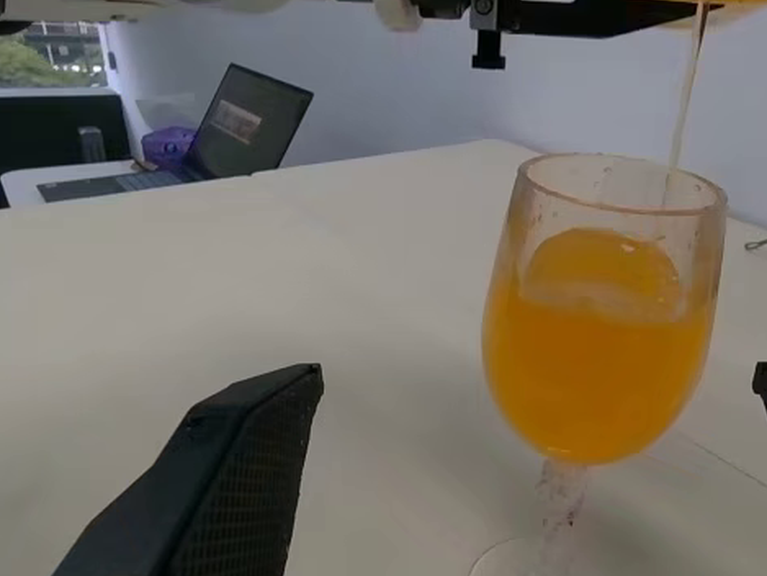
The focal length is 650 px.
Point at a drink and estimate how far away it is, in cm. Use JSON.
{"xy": [597, 337], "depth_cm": 18.8}
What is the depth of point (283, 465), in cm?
8.6
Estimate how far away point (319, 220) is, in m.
0.64
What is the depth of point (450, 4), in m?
0.26
